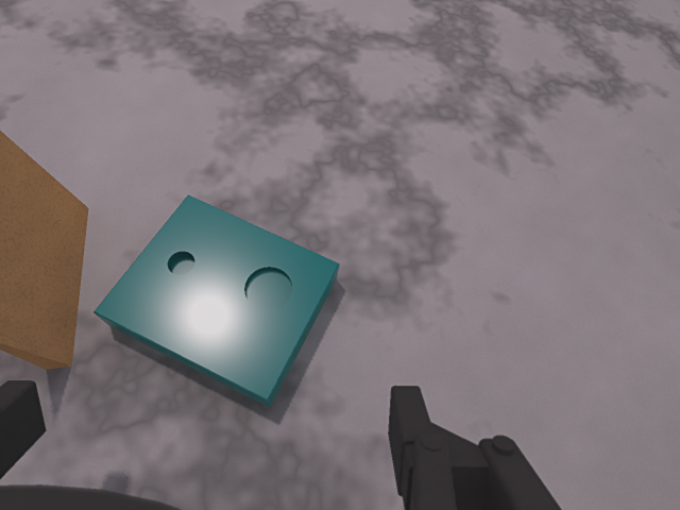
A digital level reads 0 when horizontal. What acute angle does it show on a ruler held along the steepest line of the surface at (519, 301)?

0°

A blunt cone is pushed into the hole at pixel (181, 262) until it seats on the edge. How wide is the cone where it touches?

0.011 metres

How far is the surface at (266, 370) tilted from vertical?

90°

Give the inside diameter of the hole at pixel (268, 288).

0.019 metres

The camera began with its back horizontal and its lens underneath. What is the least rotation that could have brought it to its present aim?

28°

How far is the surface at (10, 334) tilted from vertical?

10°

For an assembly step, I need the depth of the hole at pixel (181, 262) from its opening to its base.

0.005 metres

